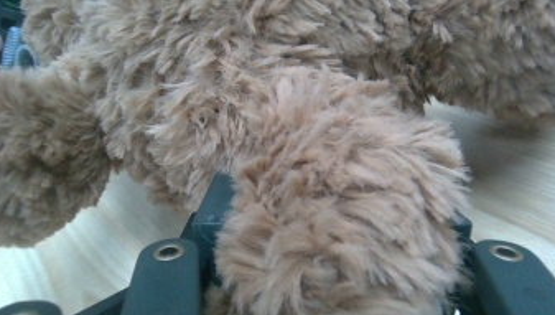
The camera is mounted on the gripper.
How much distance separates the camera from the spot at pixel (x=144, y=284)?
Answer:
0.062 m.
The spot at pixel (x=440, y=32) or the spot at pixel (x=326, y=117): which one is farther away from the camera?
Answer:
The spot at pixel (x=440, y=32).
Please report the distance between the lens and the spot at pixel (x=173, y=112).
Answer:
0.093 m.
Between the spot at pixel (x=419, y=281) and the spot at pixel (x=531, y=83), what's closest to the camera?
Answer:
The spot at pixel (x=419, y=281).
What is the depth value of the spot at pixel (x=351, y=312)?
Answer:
0.059 m.
